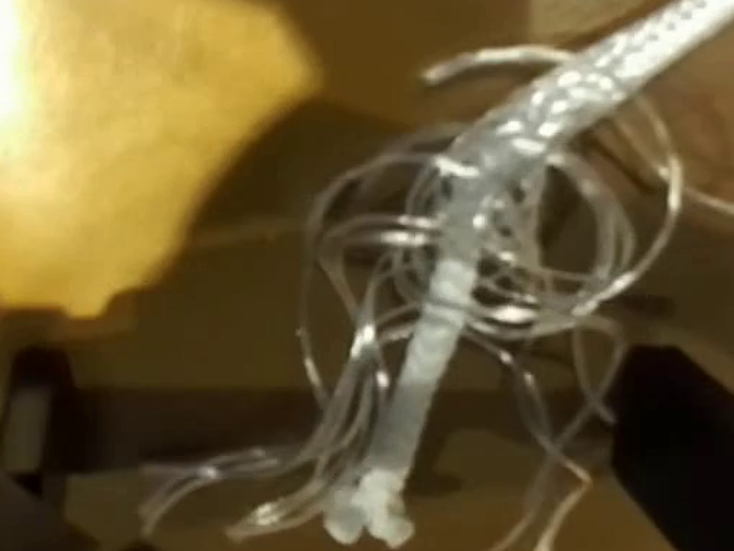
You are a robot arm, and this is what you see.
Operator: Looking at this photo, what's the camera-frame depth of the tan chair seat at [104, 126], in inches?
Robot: 5.9
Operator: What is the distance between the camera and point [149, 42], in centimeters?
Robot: 14.5
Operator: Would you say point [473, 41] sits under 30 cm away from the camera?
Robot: Yes
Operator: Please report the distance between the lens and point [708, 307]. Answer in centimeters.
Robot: 16.1
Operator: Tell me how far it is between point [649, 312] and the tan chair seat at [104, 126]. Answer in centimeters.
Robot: 8.2
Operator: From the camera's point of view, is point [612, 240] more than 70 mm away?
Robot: Yes
